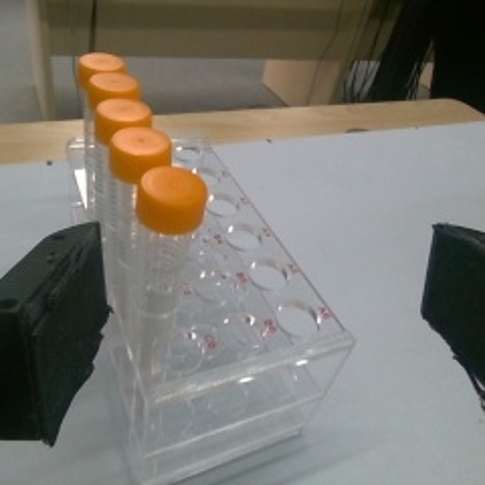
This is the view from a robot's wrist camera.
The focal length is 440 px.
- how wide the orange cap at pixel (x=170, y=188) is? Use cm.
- 2.1 cm.
